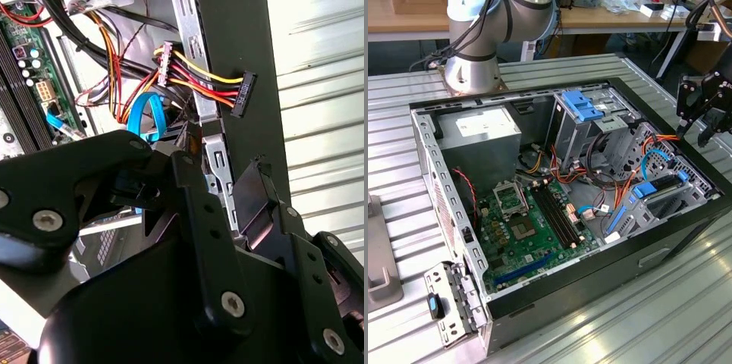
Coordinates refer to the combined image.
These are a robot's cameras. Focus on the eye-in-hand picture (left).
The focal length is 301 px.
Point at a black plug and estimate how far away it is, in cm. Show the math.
Pixel: (240, 91)
Edge pixels: (236, 117), (251, 72)
Span in pixels = √((251 − 236)² + (117 − 72)²) = 47 px
Real span ≈ 2.4 cm
Depth = focal length × real span ÷ span in pixels = 301 × 2.4 ÷ 47 = 15.4 cm
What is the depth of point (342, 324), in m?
0.076
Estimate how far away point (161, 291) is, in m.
0.068
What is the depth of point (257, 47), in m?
0.164
